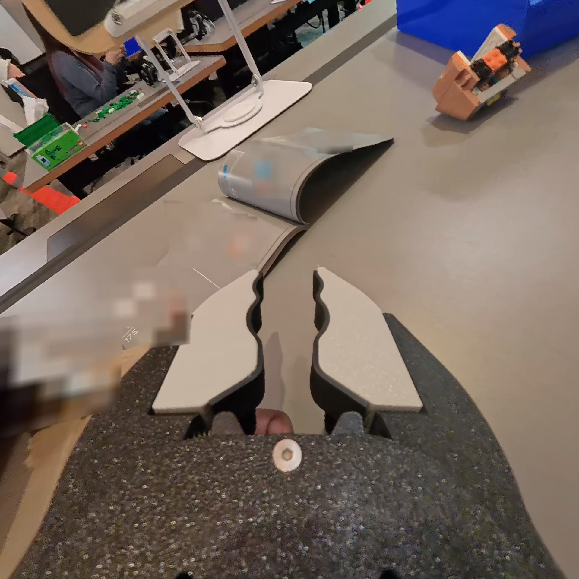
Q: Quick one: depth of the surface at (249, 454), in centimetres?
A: Roughly 5.0 cm.
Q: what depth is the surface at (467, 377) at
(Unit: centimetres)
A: I'd estimate 13.4 cm.
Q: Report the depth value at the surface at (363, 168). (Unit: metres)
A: 0.256 m or so.
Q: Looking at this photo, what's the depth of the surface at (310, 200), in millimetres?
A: It's about 255 mm away.
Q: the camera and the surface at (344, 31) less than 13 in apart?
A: No
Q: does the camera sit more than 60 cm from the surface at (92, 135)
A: Yes
